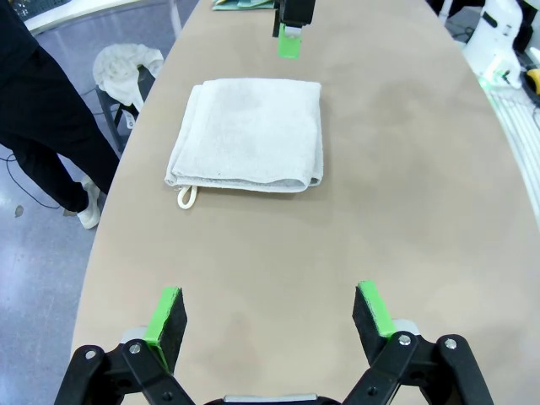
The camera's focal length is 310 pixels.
width (the towel at (249,132)): 189 millimetres
